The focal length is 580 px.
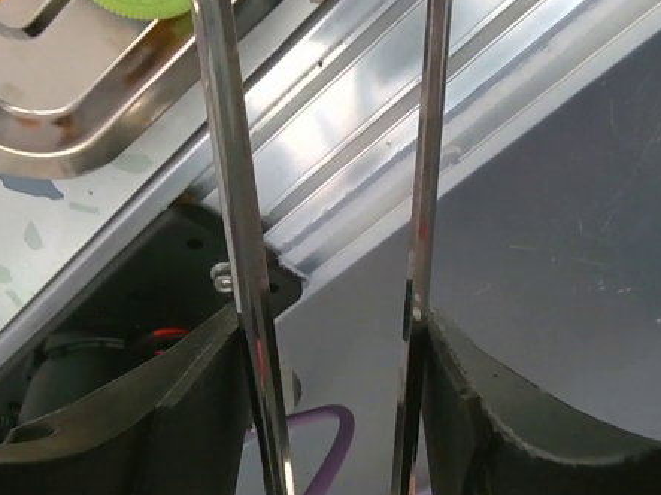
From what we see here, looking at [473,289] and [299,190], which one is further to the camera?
[473,289]

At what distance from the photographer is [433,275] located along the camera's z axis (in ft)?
0.884

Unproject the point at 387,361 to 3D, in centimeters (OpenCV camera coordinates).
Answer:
(3.0, 6.0, 31.1)

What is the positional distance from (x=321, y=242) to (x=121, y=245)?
0.272 ft

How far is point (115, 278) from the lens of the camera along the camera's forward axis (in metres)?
0.252

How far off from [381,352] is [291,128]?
5.53 inches

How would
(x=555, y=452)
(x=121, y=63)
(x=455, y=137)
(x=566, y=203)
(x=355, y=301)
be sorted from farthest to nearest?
(x=355, y=301) > (x=566, y=203) > (x=455, y=137) > (x=121, y=63) > (x=555, y=452)

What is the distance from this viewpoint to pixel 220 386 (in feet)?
0.366

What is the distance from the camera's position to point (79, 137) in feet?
0.662

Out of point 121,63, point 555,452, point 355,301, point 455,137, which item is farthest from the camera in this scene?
point 355,301

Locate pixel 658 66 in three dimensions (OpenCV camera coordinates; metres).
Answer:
(0.121, -0.067, 0.203)

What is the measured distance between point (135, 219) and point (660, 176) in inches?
8.69

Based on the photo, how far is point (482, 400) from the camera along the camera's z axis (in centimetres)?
8.6

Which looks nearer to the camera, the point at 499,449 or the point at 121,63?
the point at 499,449

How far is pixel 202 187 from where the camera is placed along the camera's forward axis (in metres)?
0.231

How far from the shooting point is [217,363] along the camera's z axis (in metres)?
0.109

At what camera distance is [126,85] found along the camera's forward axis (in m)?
0.194

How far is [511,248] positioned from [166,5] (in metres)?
0.175

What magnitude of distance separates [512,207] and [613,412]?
0.205 metres

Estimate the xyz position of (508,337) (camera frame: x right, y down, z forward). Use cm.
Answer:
(9.4, 4.8, 30.5)

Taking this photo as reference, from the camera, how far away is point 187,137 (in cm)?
21.5

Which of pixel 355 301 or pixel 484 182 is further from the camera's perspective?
pixel 355 301

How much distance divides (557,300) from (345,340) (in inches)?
4.28
